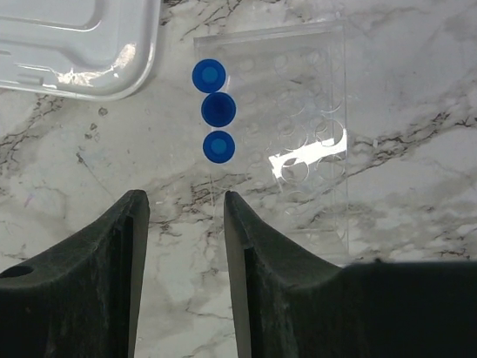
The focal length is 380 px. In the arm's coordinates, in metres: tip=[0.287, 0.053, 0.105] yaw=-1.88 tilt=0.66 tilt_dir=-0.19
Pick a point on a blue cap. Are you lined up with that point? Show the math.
Blue cap: at (210, 72)
Going straight down, the gripper lands at: (203, 150)
Error right in the picture ≈ 0.009 m
Error up in the picture ≈ 0.049 m
Picture right, in the arm's axes = (cos(yaw), sin(yaw)) = (cos(-1.88), sin(-1.88)) = (-0.304, -0.953)
Picture up, in the arm's axes = (-sin(yaw), cos(yaw)) = (0.953, -0.304)
Move = error right * picture right + error up * picture up = 0.009 * (-0.304, -0.953) + 0.049 * (0.953, -0.304) = (0.044, -0.023) m
New position = tip + move = (0.287, 0.053) + (0.044, -0.023) = (0.331, 0.030) m
Length of the move = sqrt(0.044^2 + (-0.023)^2) = 0.050 m
Lined up (within 0.02 m)? 0.050 >= 0.02, so no
